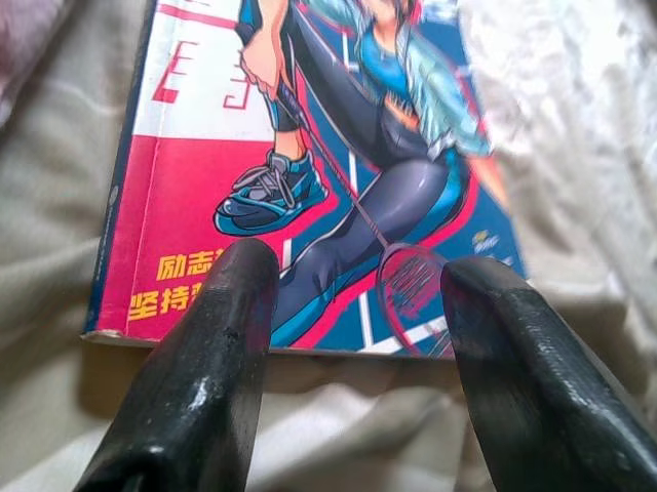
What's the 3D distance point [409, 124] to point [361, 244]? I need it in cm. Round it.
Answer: Around 7 cm, point to point.
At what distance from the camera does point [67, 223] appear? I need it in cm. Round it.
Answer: 10 cm or so.
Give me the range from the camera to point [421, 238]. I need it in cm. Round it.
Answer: The camera is 15 cm from point [421, 238].
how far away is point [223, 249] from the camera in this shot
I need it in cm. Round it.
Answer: I'd say 11 cm.
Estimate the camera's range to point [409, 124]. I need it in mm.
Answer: Maybe 174 mm.
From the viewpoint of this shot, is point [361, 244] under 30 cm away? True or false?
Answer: True
